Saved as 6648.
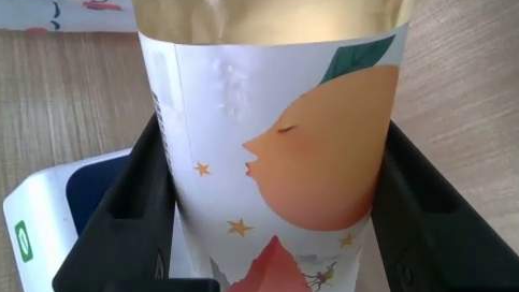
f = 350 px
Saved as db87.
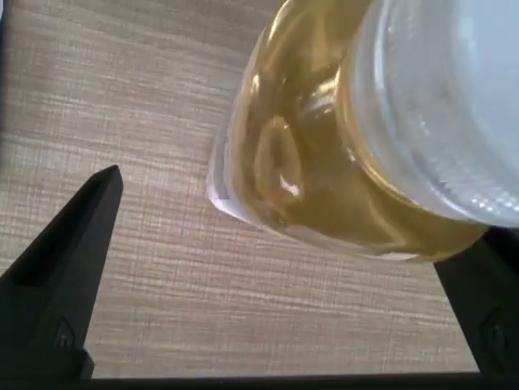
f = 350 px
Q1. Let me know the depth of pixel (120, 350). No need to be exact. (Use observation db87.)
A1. 201mm

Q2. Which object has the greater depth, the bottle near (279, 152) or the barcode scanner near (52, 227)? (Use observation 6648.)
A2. the barcode scanner

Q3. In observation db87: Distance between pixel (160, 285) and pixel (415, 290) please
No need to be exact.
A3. 167mm

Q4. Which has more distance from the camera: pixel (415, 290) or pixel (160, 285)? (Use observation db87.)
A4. pixel (415, 290)

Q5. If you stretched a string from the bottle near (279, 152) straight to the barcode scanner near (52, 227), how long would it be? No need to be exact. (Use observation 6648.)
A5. 115mm

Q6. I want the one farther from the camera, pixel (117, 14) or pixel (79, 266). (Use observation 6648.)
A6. pixel (117, 14)

